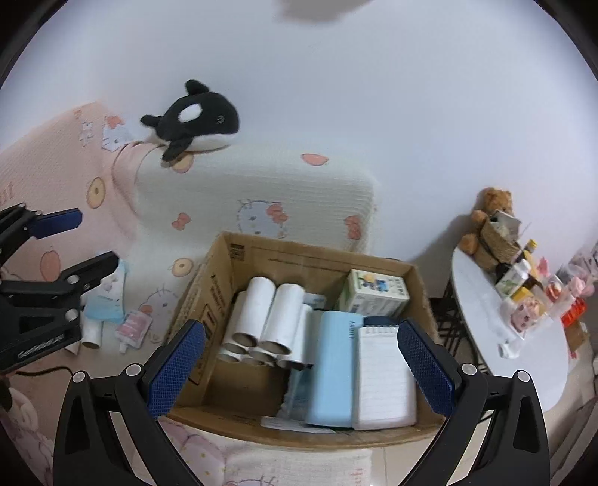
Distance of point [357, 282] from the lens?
32.4 centimetres

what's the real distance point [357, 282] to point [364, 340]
8.5 centimetres

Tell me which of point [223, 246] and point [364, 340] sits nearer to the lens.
Point [364, 340]

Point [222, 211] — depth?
47.8 centimetres

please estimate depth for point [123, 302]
42.6 centimetres

